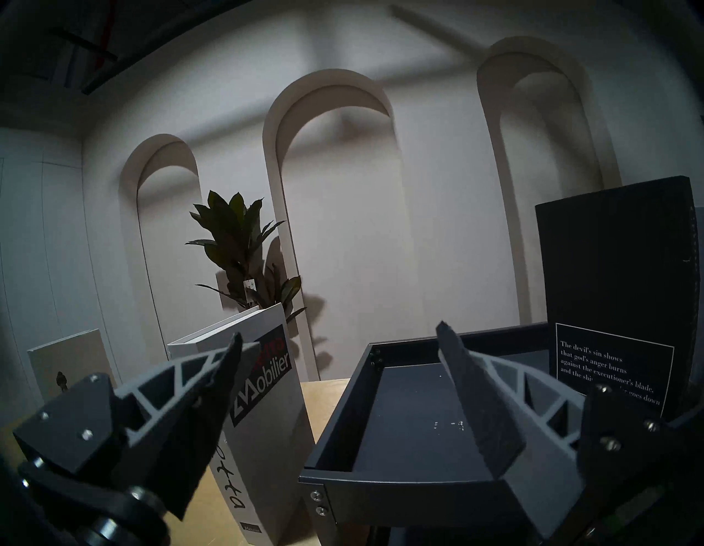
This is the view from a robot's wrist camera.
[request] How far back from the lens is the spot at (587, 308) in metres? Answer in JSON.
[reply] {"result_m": 0.25}
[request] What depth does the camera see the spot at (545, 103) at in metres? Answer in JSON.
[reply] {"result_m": 1.44}
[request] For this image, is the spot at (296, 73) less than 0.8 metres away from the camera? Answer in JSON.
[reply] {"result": false}
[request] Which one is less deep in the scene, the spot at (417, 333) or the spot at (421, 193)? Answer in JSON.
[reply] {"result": "spot at (421, 193)"}
